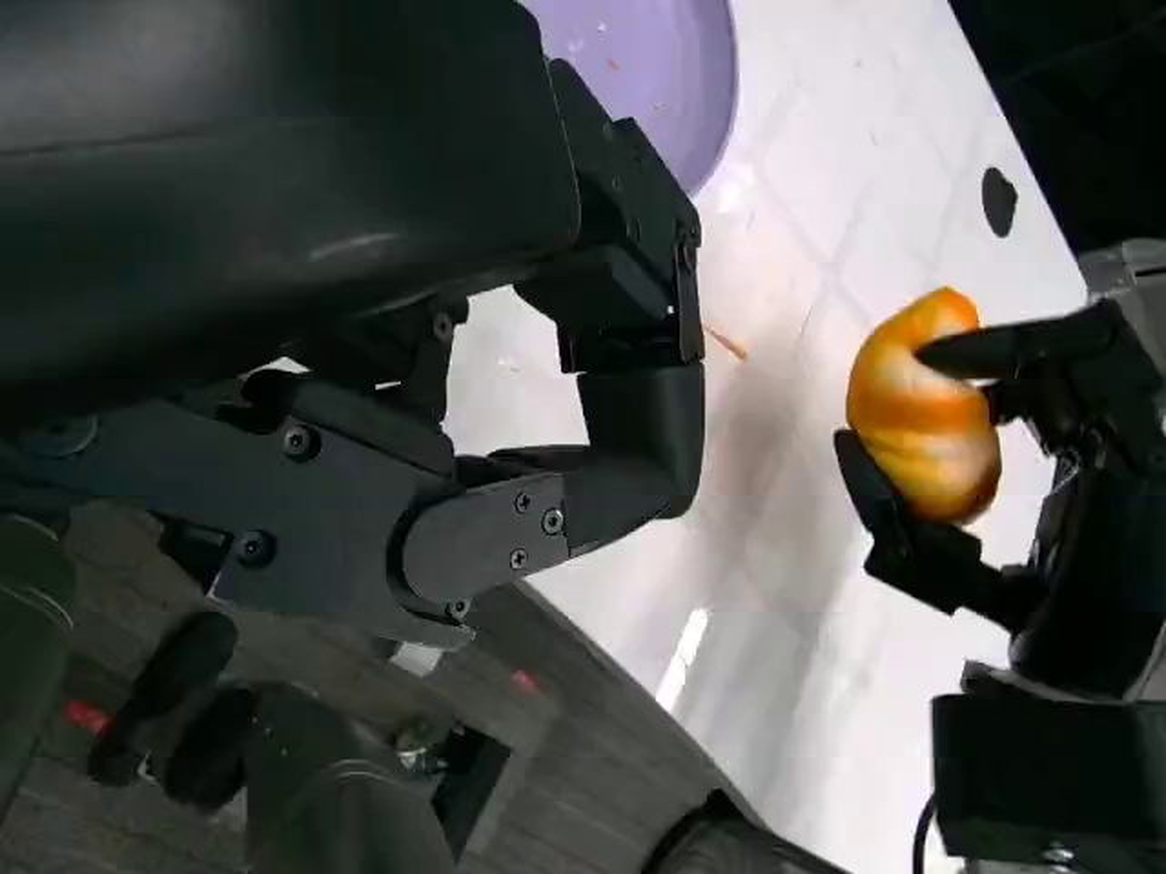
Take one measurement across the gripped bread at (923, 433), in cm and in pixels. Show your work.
Actual size ≈ 8.4 cm
Edge pixels: (903, 309), (938, 523)
Size in pixels = √((938 - 903)² + (523 - 309)²) = 217 px
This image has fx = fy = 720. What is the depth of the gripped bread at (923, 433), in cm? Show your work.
Depth = focal length × actual size / size in pixels = 720 × 8.4 / 217 = 27.9 cm
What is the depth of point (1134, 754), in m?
0.201
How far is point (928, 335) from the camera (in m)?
0.265
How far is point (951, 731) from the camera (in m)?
0.225
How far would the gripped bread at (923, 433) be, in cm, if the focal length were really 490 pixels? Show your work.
Depth = focal length × actual size / size in pixels = 490 × 8.4 / 217 = 19.0 cm
